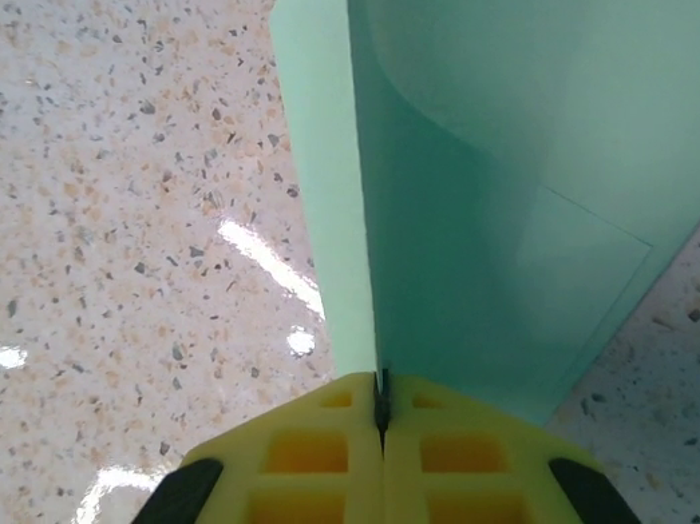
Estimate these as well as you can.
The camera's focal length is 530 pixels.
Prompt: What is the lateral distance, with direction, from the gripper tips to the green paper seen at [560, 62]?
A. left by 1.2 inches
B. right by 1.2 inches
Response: B

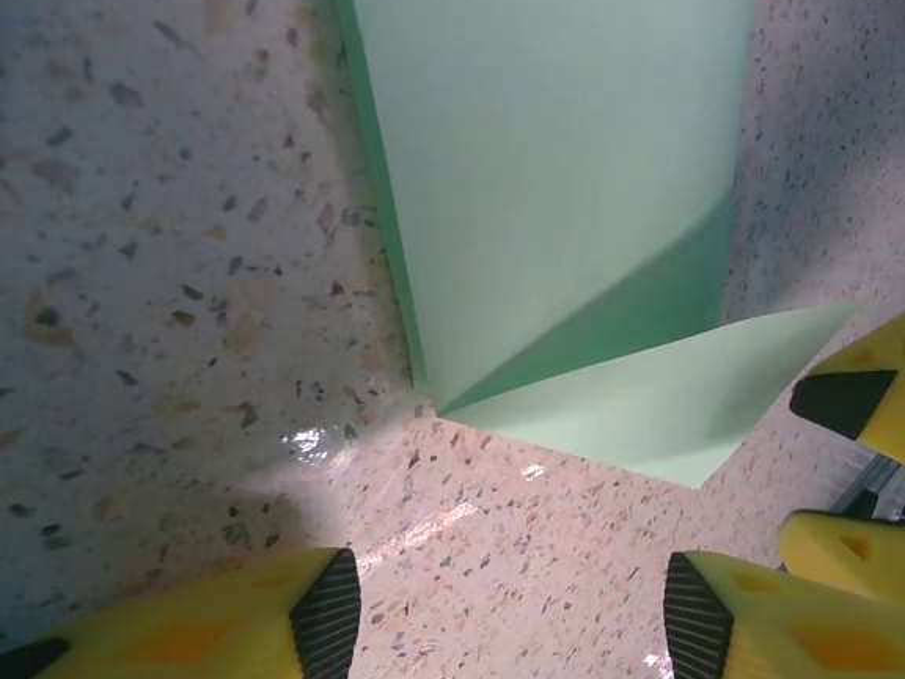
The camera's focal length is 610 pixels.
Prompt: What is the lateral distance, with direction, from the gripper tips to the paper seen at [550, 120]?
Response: right by 0.2 inches

